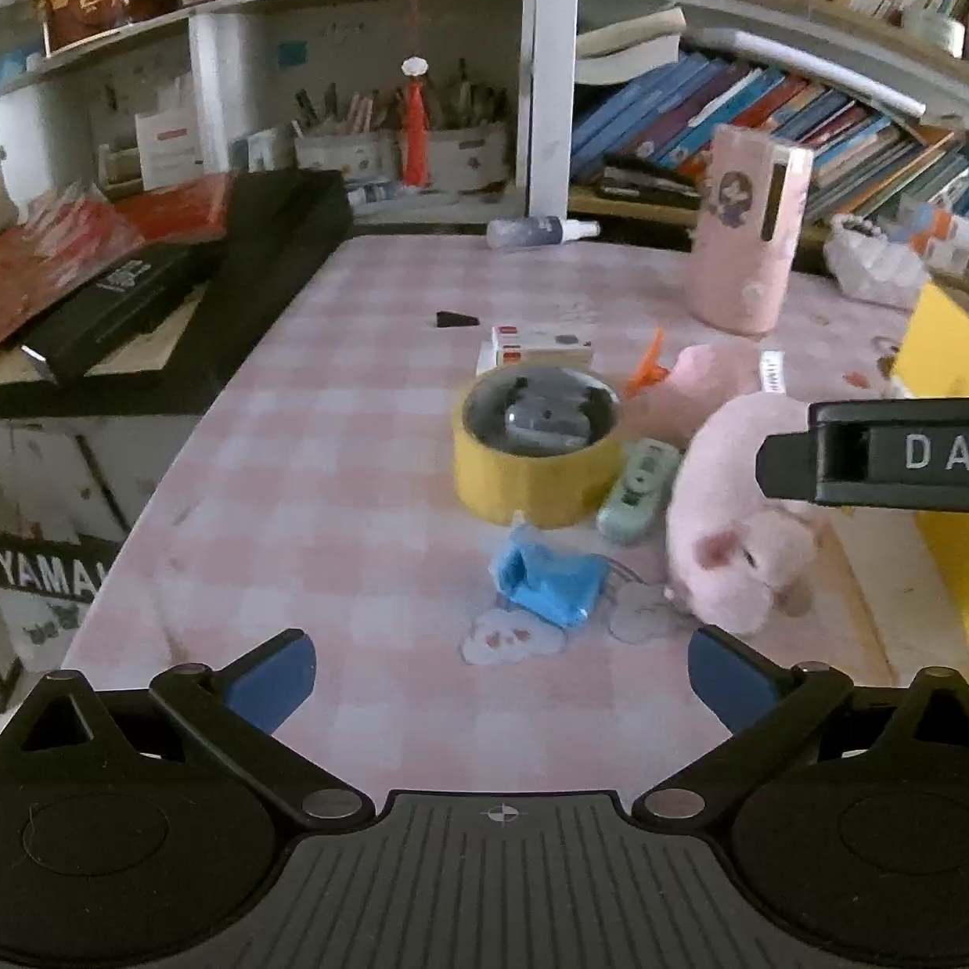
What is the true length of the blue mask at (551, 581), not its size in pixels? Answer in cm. It measures roughly 4.2 centimetres.
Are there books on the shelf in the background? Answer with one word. Yes
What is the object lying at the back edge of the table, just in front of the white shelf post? It is a small clear bottle with a white cap, lying on its side.
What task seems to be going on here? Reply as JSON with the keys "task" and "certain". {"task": "a gripper with open jaws is over a table of small objects, perhaps to pick one up", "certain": false}
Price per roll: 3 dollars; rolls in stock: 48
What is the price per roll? The price per roll is 3 dollars.
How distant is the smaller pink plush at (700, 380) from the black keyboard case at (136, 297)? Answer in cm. Somewhere around 41.4 centimetres.
